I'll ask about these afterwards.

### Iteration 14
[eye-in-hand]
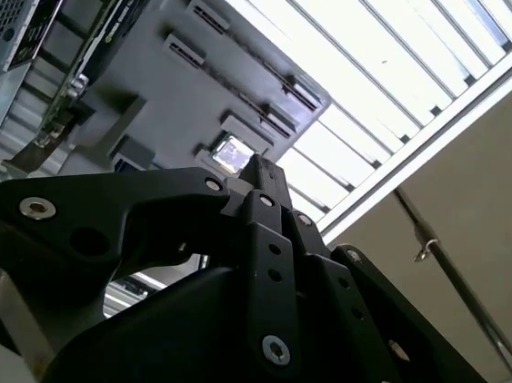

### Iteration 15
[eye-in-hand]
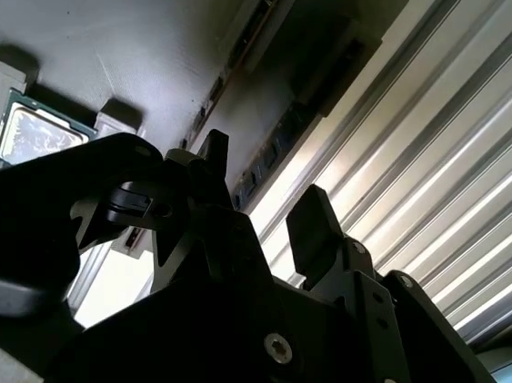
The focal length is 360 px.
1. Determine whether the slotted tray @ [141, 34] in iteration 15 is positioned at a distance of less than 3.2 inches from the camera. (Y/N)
N.
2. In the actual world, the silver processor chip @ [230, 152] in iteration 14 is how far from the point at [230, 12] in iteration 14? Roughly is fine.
Approximately 5 inches.

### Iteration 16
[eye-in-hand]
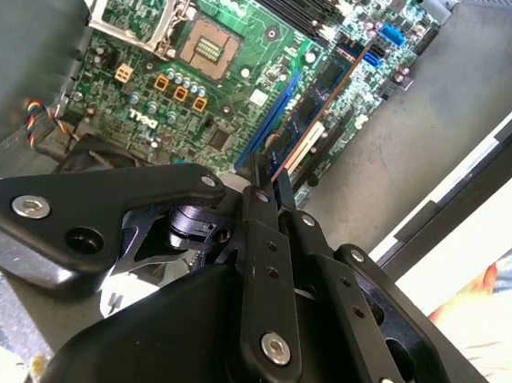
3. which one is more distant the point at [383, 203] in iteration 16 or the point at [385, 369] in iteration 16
The point at [383, 203] in iteration 16.
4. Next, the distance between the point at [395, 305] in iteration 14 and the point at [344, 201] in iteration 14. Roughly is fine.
Approximately 13 inches.
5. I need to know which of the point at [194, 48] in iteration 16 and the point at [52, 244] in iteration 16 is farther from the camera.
The point at [194, 48] in iteration 16.
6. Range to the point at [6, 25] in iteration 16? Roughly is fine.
Approximately 7 inches.
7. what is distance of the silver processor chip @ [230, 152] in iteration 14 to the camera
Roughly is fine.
Approximately 14 inches.
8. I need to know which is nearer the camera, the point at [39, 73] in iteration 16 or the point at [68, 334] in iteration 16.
The point at [68, 334] in iteration 16.
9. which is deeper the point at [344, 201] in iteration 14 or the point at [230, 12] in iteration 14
The point at [344, 201] in iteration 14.
